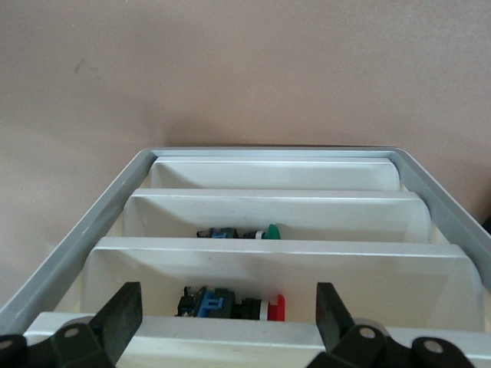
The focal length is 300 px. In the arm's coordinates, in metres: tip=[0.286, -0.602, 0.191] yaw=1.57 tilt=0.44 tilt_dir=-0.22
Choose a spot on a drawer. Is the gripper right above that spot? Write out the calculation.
Drawer: pixel (230, 333)
Where the gripper would land: (229, 299)
Gap right in the picture ≈ 0.003 m
Gap up in the picture ≈ -0.002 m
Picture right, in the arm's axes = (cos(yaw), sin(yaw)) = (cos(1.57), sin(1.57)) = (0.001, 1.000)
Picture up, in the arm's axes = (-sin(yaw), cos(yaw)) = (-1.000, 0.001)
Move = gap right · picture right + gap up · picture up = 0.003 · (0.001, 1.000) + (-0.002) · (-1.000, 0.001) = (0.002, 0.003) m
Goal = tip + move = (0.286, -0.602) + (0.002, 0.003) = (0.288, -0.599) m
Length of the move = √(0.002² + 0.003²) = 0.004 m
Lined up (within 0.02 m)? 0.004 < 0.02, so yes
